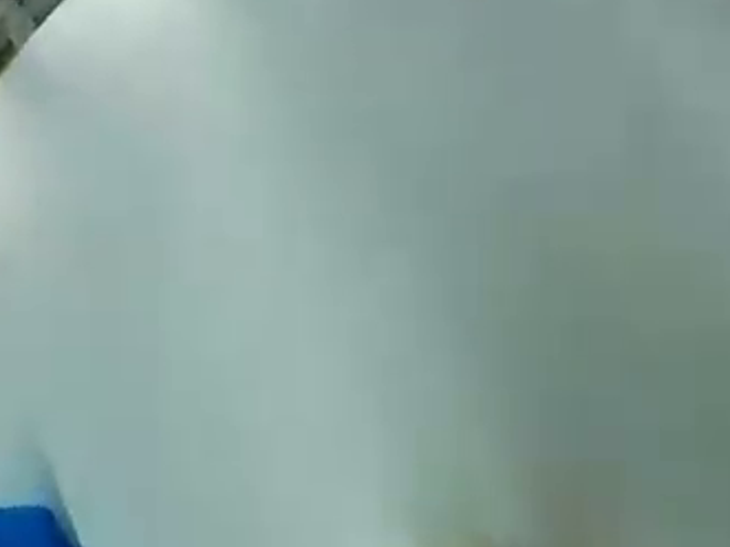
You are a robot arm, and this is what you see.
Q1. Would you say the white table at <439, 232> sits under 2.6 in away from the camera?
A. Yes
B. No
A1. B.

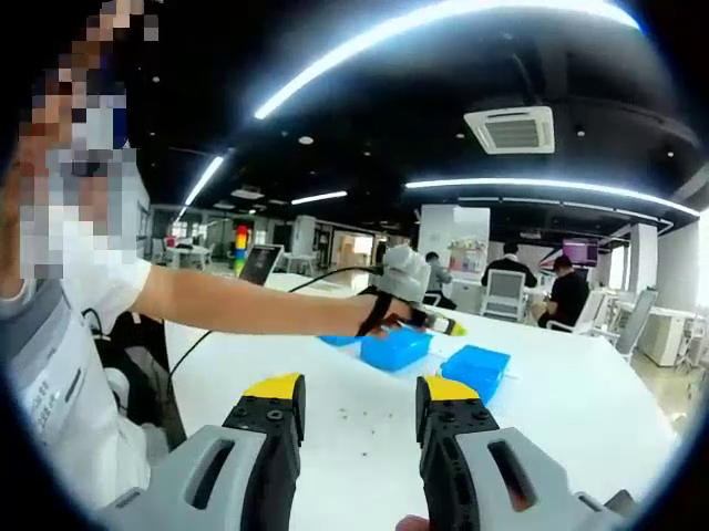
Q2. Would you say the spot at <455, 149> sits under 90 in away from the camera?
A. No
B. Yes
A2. A.

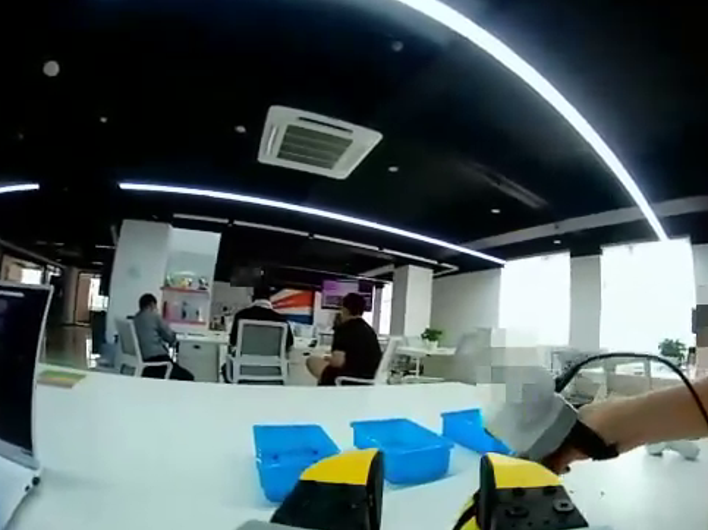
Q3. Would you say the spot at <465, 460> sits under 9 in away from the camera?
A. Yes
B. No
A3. B.

